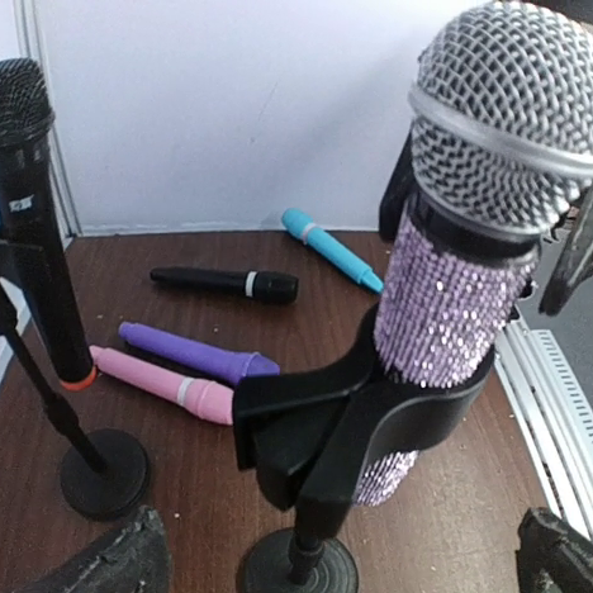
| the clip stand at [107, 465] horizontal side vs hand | Left |
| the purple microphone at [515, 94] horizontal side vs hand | Right |
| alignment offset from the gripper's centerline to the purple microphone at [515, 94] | Right by 3.8 centimetres; up by 9.8 centimetres |
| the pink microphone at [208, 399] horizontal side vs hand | Left |
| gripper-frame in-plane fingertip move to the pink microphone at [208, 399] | Left by 15.0 centimetres; down by 18.2 centimetres |
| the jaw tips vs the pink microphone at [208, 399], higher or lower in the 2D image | Lower |
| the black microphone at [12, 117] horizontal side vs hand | Left |
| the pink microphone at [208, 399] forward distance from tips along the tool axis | 30.9 centimetres |
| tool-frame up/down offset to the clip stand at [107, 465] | Down by 22.1 centimetres |
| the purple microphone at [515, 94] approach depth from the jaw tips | 3.1 centimetres |
